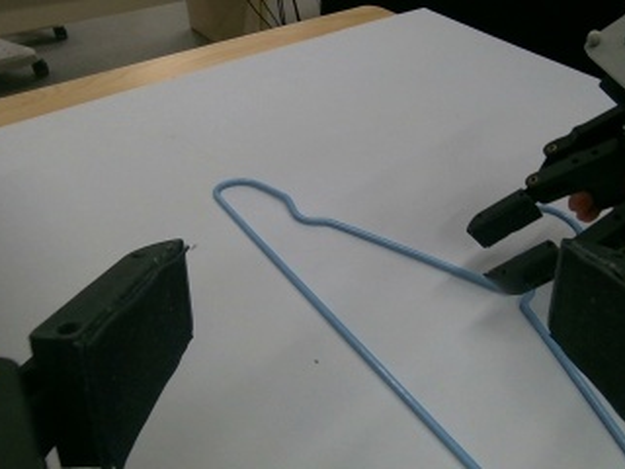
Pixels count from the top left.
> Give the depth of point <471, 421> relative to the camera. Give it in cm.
20.6 centimetres
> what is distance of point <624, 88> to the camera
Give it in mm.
185 millimetres
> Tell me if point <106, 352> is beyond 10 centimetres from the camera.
no
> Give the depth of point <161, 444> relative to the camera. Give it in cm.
19.5 centimetres
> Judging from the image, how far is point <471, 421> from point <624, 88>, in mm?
171 millimetres
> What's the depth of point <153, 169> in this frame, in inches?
13.1 inches
